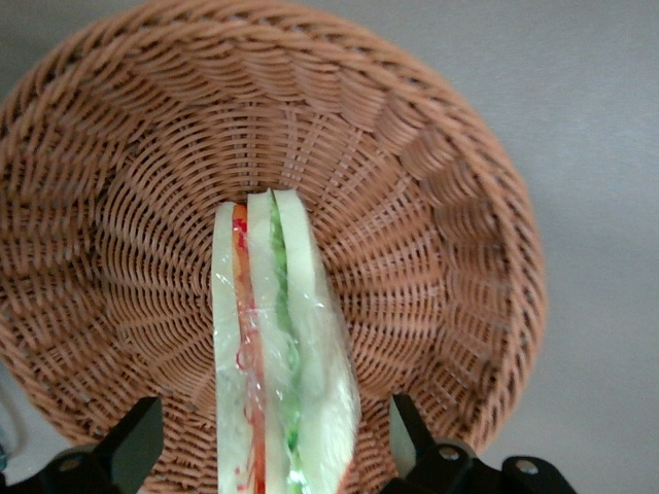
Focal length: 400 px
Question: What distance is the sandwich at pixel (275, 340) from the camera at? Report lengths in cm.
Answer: approx. 18.6 cm

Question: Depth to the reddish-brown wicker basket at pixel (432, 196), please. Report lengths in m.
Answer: approx. 0.210 m

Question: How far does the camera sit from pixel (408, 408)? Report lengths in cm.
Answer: approx. 12.9 cm

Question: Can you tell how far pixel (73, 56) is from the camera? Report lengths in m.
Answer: approx. 0.174 m

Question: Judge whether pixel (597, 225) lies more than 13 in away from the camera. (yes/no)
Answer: no

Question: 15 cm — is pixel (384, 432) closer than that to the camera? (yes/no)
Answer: no

